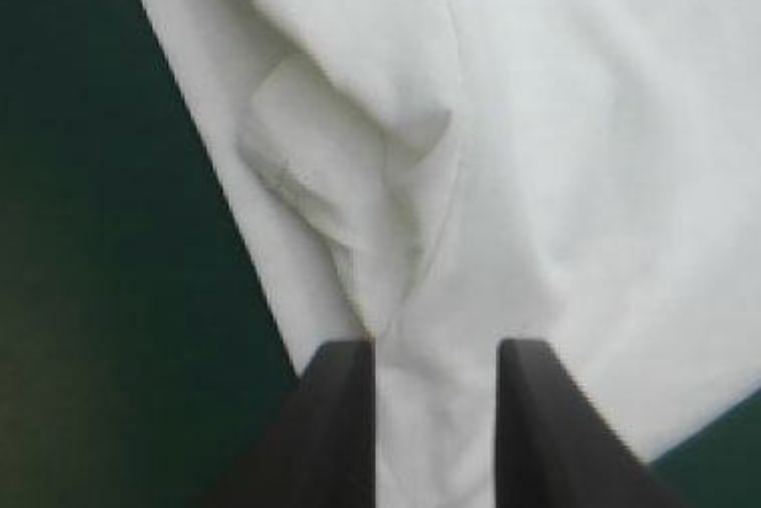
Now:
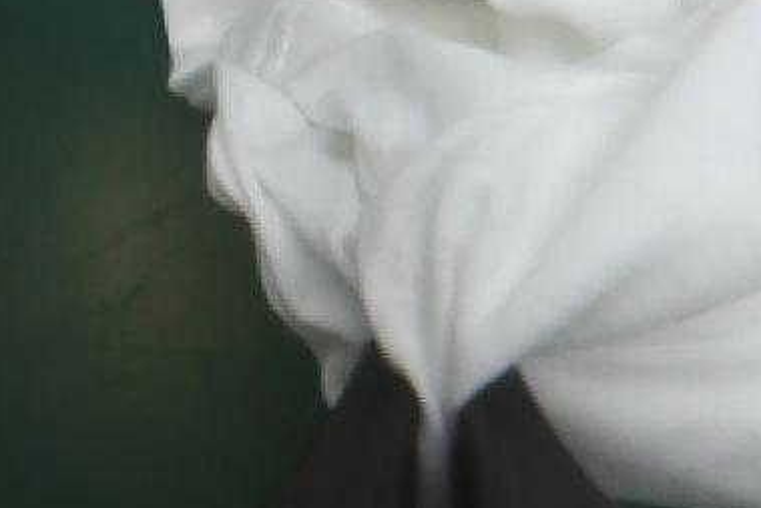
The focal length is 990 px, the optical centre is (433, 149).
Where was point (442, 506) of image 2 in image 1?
on the gripper
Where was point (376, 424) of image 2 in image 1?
on the gripper
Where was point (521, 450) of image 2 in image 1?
on the gripper
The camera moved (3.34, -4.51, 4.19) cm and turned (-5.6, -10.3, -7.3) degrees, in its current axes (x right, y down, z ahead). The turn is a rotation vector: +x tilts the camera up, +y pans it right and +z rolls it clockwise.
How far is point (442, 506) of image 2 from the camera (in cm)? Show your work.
Match in image 1: it moves with the camera, so can't triangulate
Depth ≈ 10.8 cm
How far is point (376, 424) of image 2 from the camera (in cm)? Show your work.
Match in image 1: it moves with the camera, so can't triangulate
Depth ≈ 9.3 cm
